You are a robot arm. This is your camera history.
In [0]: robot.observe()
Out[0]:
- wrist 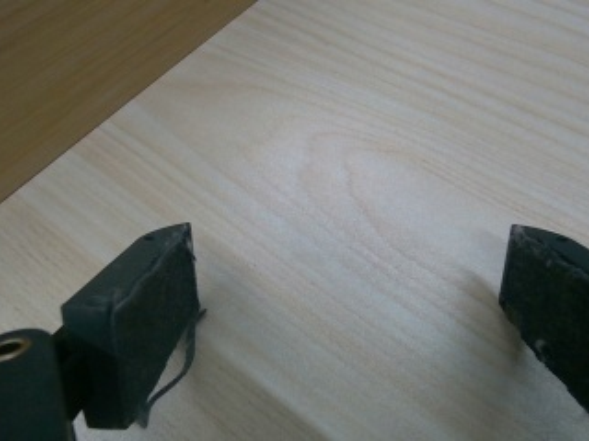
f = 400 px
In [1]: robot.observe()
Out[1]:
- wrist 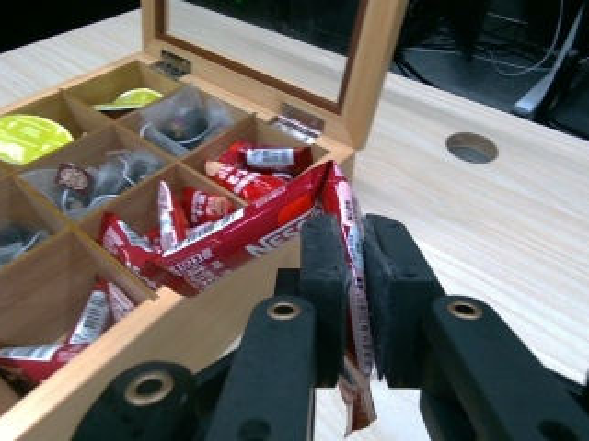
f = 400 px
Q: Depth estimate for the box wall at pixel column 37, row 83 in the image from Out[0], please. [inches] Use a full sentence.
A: The depth of the box wall at pixel column 37, row 83 in the image from Out[0] is 4.4 inches.
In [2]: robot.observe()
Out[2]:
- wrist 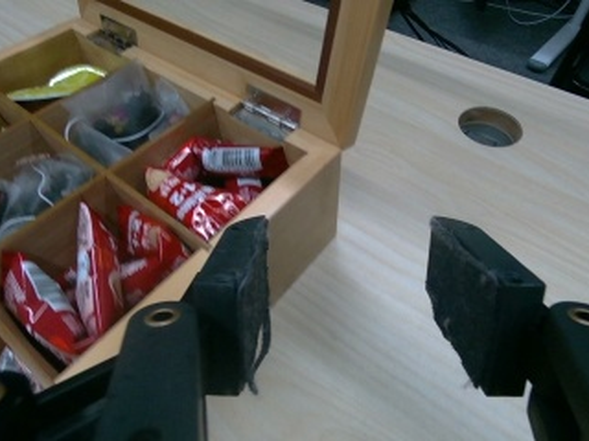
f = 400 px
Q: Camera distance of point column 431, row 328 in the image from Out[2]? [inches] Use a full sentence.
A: From the look of it, point column 431, row 328 in the image from Out[2] is 8.5 inches from the camera.
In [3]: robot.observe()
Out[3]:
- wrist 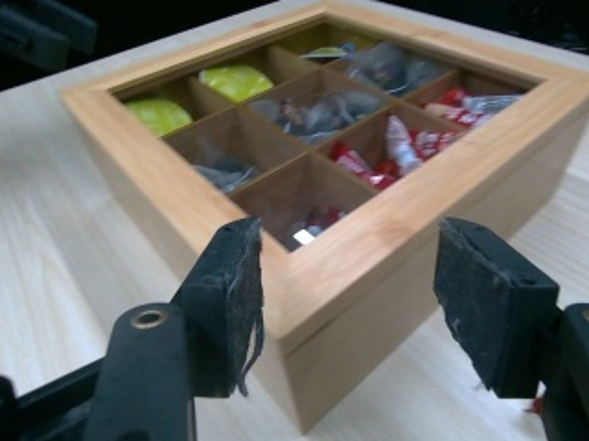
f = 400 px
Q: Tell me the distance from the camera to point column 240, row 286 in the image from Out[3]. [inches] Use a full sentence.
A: The camera's distance to point column 240, row 286 in the image from Out[3] comes out to 3.0 inches.
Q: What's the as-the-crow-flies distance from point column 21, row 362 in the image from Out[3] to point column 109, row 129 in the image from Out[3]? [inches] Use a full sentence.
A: The 3D distance between point column 21, row 362 in the image from Out[3] and point column 109, row 129 in the image from Out[3] comes to 5.2 inches.
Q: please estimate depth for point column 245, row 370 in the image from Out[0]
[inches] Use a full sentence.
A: The estimated depth of point column 245, row 370 in the image from Out[0] from the camera is 3.8 inches.
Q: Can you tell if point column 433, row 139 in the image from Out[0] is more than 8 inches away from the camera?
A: No
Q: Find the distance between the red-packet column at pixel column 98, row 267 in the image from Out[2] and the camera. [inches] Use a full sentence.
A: The distance between the lens and the red-packet column at pixel column 98, row 267 in the image from Out[2] is 6.4 inches.
